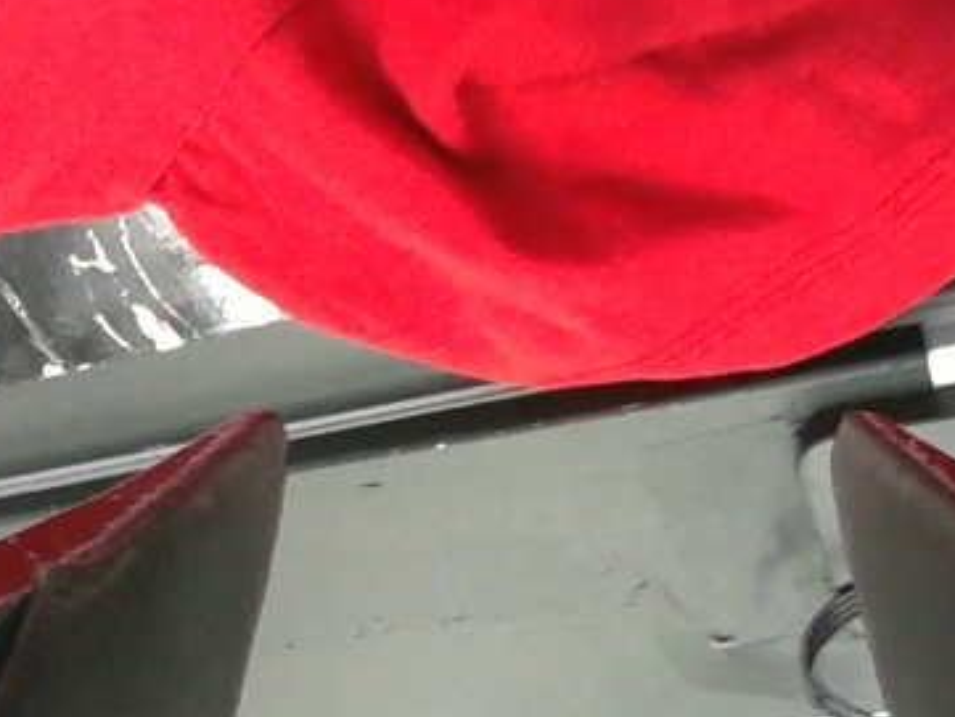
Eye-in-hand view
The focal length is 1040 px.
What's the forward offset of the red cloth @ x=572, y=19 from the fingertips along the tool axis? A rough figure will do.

7cm

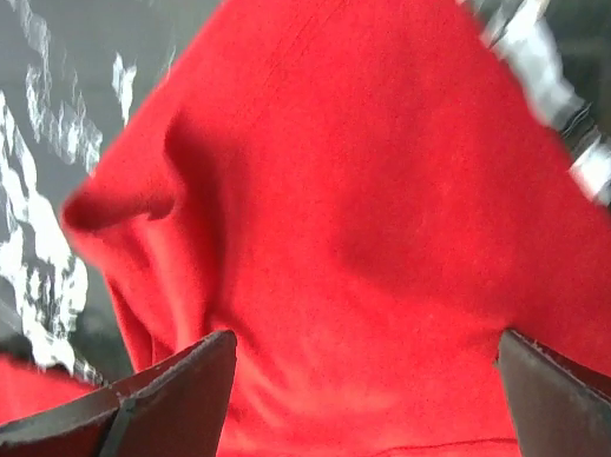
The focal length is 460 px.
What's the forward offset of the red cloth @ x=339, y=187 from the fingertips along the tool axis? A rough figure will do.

3cm

